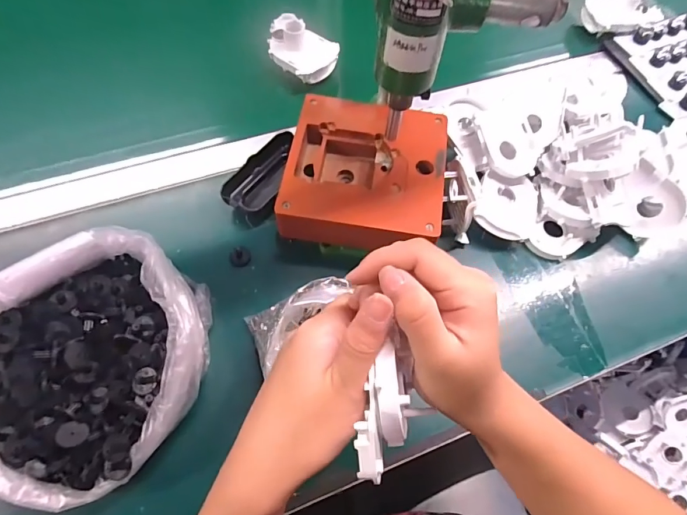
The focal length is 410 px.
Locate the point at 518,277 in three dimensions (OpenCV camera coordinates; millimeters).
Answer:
(184, 22, 422)

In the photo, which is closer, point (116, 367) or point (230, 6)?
point (116, 367)

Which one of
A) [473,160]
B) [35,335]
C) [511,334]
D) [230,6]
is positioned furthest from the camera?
[230,6]

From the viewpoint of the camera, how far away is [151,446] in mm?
309

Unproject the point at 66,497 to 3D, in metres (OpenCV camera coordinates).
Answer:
(-0.201, 0.175, 0.296)

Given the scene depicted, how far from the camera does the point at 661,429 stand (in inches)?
23.93

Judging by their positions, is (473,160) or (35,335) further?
(473,160)

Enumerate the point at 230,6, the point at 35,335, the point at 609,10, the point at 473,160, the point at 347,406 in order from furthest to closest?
the point at 230,6
the point at 609,10
the point at 473,160
the point at 35,335
the point at 347,406

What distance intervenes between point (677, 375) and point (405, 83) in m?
0.686

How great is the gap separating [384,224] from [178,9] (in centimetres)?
168.3

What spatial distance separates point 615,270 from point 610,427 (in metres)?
0.370

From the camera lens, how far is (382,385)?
198 mm

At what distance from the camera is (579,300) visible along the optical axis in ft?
1.350

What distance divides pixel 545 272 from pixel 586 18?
409mm

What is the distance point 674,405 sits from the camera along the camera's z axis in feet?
2.017

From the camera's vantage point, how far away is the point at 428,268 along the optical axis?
0.201 m

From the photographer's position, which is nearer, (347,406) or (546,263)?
(347,406)

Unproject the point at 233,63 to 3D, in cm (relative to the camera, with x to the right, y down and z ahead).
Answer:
(-47.4, -83.6, 183.8)

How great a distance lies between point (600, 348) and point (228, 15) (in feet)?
6.162

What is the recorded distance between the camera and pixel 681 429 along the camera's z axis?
24.02 inches

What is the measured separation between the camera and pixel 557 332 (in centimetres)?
39.4

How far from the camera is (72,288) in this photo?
34.4cm

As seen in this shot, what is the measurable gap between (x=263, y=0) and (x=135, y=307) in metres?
1.772
